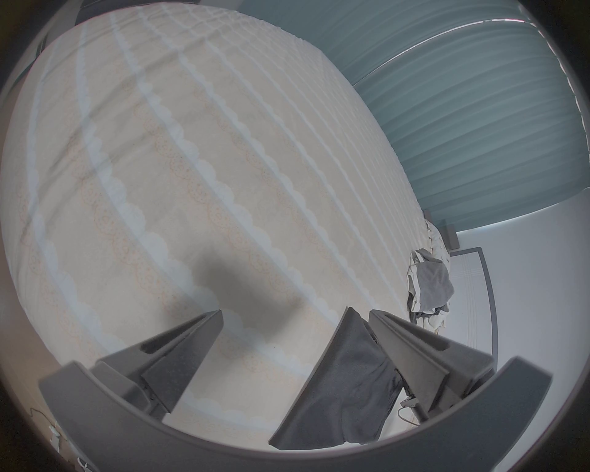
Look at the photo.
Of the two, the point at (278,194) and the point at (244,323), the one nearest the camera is the point at (244,323).
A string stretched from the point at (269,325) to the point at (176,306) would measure 3.3 in.
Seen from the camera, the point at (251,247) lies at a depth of 5.9 in.
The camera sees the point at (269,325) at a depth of 5.6 in.
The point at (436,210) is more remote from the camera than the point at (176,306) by 46.0 in.
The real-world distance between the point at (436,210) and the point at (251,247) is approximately 73.5 in.
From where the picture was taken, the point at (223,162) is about 5.8 in away.
